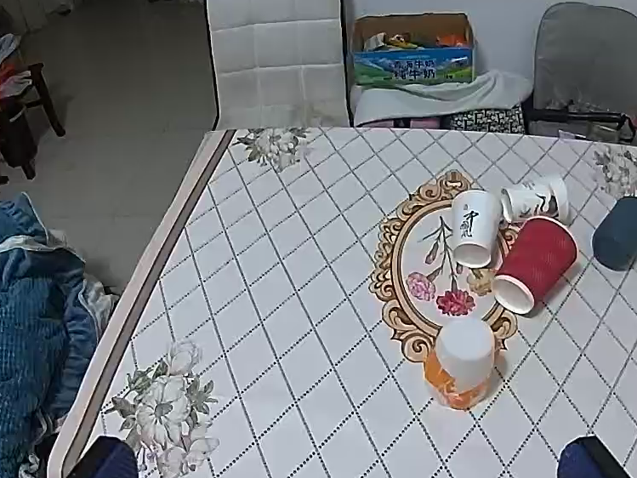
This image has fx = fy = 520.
Question: A hand reaching in from which edge of the photo is more likely to knock the red cup, left or right?
Answer: right

Question: If this picture were projected onto a screen, which side would the red cup be on for the audience in front: right or left?
Answer: right

